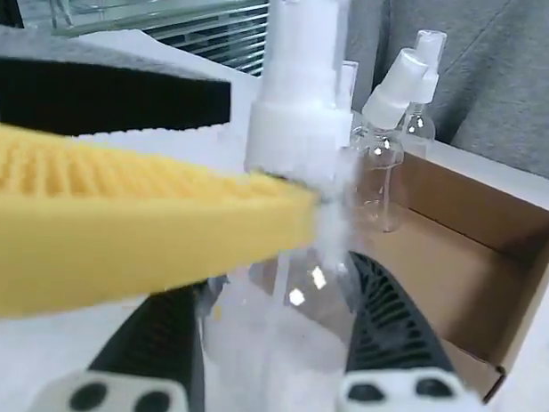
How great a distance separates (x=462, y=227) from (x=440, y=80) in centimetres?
19.0

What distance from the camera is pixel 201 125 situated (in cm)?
11.4

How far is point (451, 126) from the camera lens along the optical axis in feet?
1.446

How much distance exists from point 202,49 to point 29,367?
0.842 meters

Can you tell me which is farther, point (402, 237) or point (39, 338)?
point (402, 237)

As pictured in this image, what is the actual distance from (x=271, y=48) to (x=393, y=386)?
0.074m

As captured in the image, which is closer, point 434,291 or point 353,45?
point 434,291

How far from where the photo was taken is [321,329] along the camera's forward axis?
0.346 ft

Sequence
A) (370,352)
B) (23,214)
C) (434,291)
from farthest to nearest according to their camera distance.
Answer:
1. (434,291)
2. (370,352)
3. (23,214)

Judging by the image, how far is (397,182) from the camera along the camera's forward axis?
30.8 centimetres

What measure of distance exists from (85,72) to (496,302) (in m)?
0.271

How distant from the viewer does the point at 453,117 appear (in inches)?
17.12

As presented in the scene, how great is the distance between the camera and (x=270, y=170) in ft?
0.311

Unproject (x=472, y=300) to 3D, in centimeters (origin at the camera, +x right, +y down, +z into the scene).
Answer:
(13.3, 6.3, 26.5)

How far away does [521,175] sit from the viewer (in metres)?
0.387

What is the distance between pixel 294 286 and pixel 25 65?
3.24 inches

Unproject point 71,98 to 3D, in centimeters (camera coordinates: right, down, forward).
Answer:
(-5.0, -2.6, 10.1)

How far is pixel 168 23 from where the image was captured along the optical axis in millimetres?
841

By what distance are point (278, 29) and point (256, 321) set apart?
0.233 ft

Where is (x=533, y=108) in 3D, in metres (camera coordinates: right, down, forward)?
(0.239, -0.090, 0.363)

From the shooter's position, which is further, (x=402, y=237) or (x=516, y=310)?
(x=402, y=237)

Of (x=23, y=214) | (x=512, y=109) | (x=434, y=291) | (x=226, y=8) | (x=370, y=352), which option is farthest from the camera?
(x=226, y=8)

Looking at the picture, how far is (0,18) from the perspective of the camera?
0.560 m
